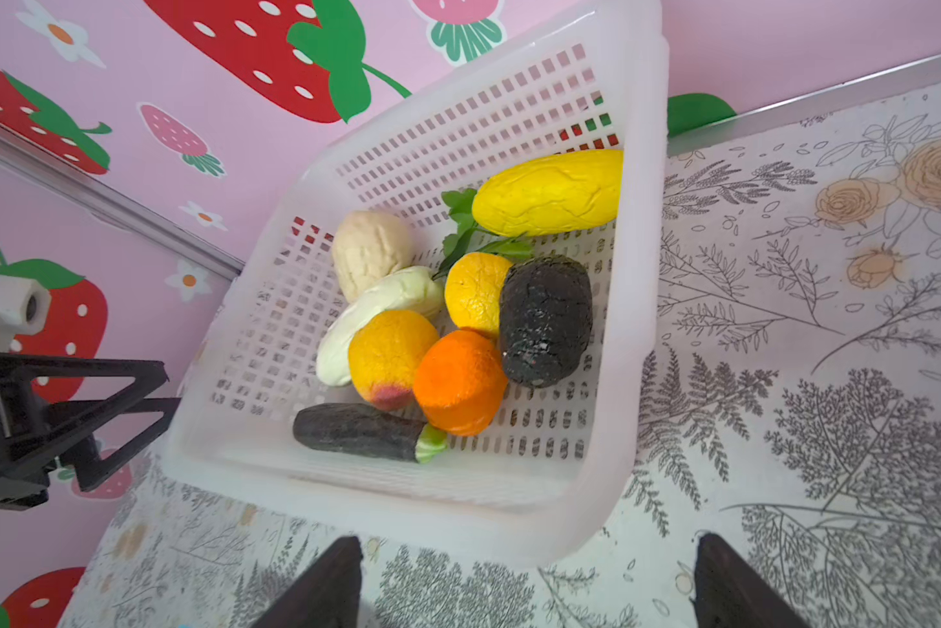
[request] Is the orange fruit at pixel x=459, y=376 narrow enough to fit between gripper fingers that open to 2 centimeters?
A) No B) Yes
[reply] A) No
[request] To drag the orange fruit at pixel x=459, y=376 across to the white perforated basket at pixel x=490, y=120, does it go up or down in the image?
A) down B) up
[reply] B) up
